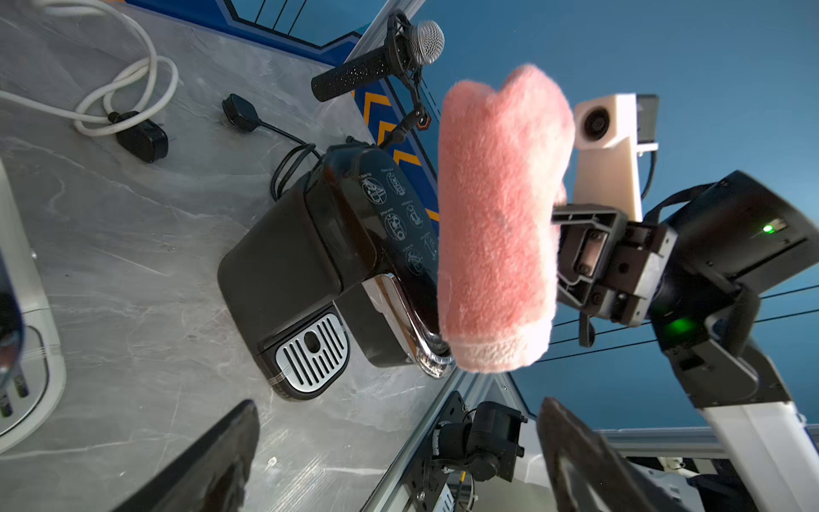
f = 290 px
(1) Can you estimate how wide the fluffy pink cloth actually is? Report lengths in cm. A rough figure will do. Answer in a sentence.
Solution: For the fluffy pink cloth, the width is 5 cm.
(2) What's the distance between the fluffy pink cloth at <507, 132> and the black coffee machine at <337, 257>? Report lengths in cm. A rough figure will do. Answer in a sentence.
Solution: Measured point to point, the fluffy pink cloth at <507, 132> and the black coffee machine at <337, 257> are 15 cm apart.
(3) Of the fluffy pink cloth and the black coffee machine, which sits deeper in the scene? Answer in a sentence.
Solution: Between the black coffee machine and the fluffy pink cloth, the one that lies farther from the camera is the black coffee machine.
